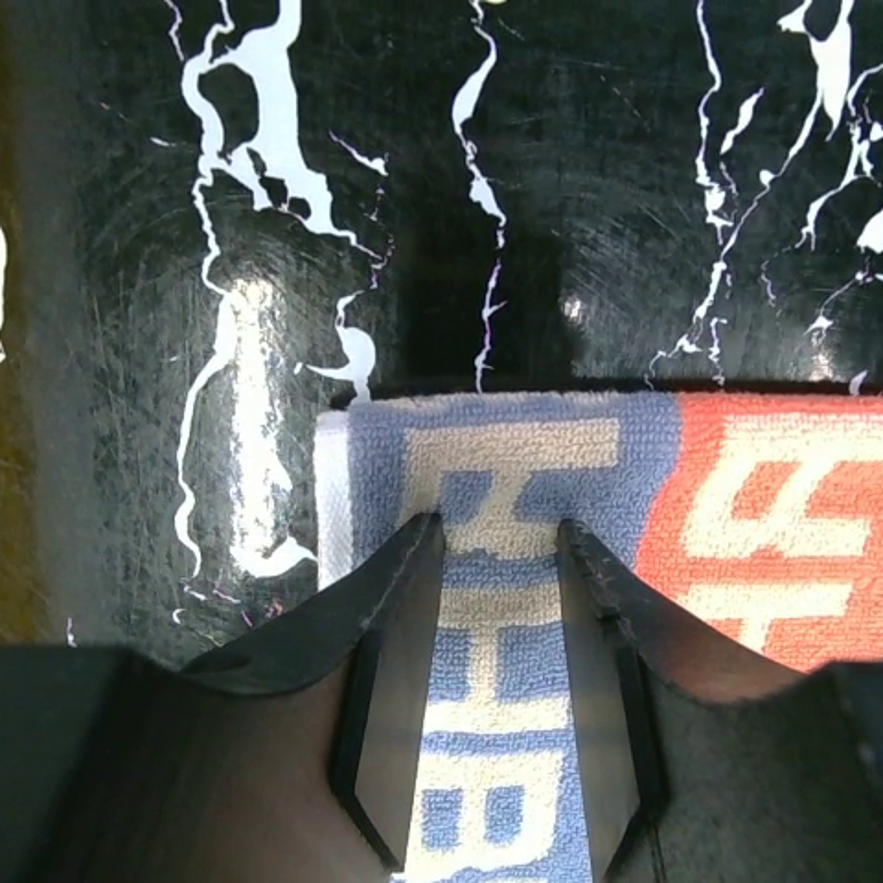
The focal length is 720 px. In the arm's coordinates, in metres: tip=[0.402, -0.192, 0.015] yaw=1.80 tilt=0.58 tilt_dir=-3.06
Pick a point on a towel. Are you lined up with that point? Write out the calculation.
Towel: at (826, 528)
Spot straight below the gripper: (495, 541)
Offset right in the image ≈ 0.070 m
Offset up in the image ≈ 0.002 m
Image right, in the arm's axes = (cos(yaw), sin(yaw)) = (cos(1.80), sin(1.80)) = (-0.227, 0.974)
Image up, in the arm's axes = (-sin(yaw), cos(yaw)) = (-0.974, -0.227)
Move = offset right × image right + offset up × image up = 0.070 × (-0.227, 0.974) + 0.002 × (-0.974, -0.227) = (-0.018, 0.068) m
Goal = tip + move = (0.402, -0.192) + (-0.018, 0.068) = (0.384, -0.124) m
Distance to move = √((-0.018)² + 0.068²) = 0.070 m
Lined up (within 0.02 m)? 0.070 ≥ 0.02, so no
